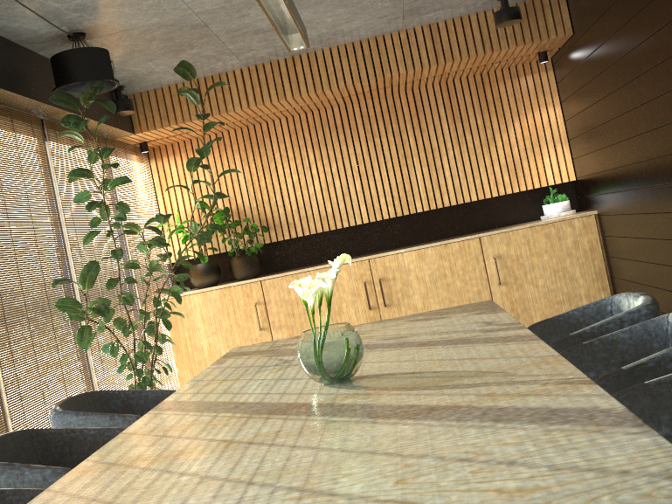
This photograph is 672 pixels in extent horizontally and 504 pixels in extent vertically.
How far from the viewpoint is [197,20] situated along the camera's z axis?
6.19 m

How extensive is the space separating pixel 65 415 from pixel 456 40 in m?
5.68

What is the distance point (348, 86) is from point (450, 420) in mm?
6045

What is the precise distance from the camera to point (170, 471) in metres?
2.45

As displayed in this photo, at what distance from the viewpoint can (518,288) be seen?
847cm

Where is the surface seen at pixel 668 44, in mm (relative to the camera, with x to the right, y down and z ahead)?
(2316, -1455, 5515)

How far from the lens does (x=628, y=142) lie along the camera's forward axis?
6837mm

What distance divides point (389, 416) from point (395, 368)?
86 centimetres

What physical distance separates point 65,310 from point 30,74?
1870mm

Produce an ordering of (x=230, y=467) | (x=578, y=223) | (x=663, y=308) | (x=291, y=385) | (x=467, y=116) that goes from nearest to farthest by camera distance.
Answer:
1. (x=230, y=467)
2. (x=291, y=385)
3. (x=663, y=308)
4. (x=578, y=223)
5. (x=467, y=116)

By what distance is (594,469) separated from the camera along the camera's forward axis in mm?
1776

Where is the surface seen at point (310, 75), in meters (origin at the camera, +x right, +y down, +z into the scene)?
(-0.26, -1.84, 8.03)

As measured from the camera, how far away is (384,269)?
8.58 metres

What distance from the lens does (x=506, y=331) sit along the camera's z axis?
3875mm

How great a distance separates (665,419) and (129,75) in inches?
240

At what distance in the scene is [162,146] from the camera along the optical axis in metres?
9.34

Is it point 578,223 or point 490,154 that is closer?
point 578,223

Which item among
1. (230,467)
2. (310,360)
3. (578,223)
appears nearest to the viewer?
(230,467)

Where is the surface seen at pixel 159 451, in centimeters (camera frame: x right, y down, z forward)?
(-63, 71, 275)

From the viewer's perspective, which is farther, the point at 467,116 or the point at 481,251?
the point at 467,116

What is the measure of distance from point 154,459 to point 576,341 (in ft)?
7.22

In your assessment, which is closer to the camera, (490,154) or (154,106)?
(154,106)

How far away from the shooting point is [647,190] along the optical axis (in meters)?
6.63
